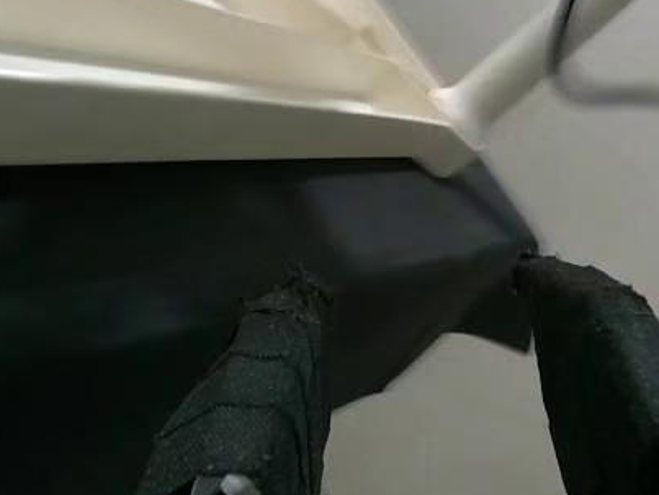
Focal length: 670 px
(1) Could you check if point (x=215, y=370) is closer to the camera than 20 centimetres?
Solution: Yep
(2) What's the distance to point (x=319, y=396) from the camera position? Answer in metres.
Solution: Approximately 0.085 metres
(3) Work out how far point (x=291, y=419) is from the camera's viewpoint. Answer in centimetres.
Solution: Approximately 7.1 centimetres
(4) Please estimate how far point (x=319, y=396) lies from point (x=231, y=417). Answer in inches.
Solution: Approximately 0.7 inches
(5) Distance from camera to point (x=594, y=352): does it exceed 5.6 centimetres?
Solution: Yep
